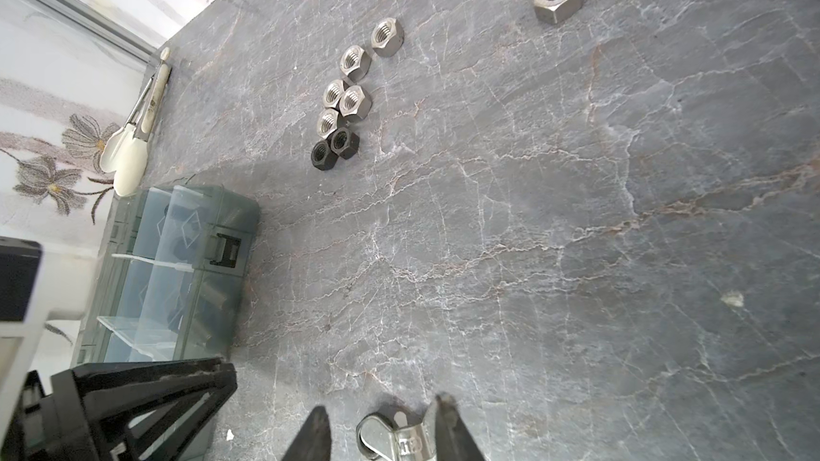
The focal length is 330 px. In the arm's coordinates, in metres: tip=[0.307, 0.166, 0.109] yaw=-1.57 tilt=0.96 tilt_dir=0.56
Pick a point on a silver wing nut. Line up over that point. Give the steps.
Silver wing nut: at (398, 441)
Where the gripper would land: (376, 424)
Offset right in the image: about -0.048 m (measured parallel to the ground, though from here the point appears right of the landing spot)
Offset up in the image: about -0.025 m
Image right, in the arm's axes = (cos(yaw), sin(yaw)) = (cos(-1.57), sin(-1.57)) = (0.001, -1.000)
Image up, in the arm's axes = (-sin(yaw), cos(yaw)) = (1.000, 0.001)
Move = offset right * image right + offset up * image up = -0.048 * (0.001, -1.000) + (-0.025) * (1.000, 0.001) = (-0.025, 0.048) m
Target = tip + move = (0.307, 0.166) + (-0.025, 0.048) = (0.282, 0.214) m
Length of the move = sqrt((-0.025)^2 + 0.048^2) = 0.054 m
Already lined up (within 0.02 m)? 0.054 >= 0.02, so no
